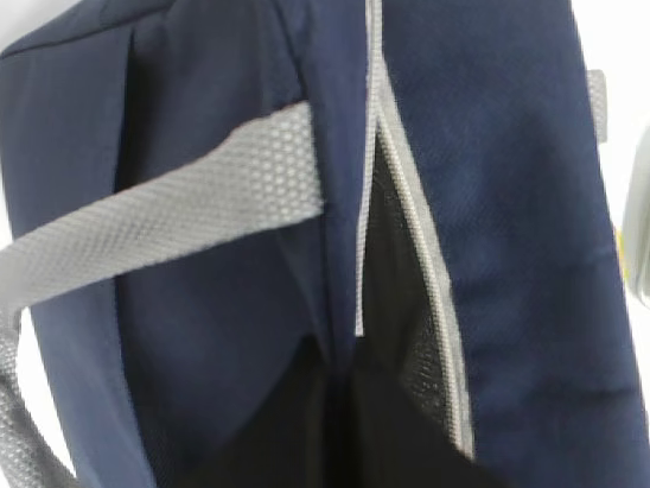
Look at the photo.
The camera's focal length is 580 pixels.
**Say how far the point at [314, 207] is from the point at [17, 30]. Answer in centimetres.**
26.0 cm

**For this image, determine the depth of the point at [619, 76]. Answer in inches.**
16.8 in

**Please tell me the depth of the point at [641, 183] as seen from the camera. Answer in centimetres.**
43.9 cm

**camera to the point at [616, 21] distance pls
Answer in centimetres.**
42.5 cm

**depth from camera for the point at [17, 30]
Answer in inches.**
11.5 in

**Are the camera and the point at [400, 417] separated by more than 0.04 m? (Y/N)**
Y

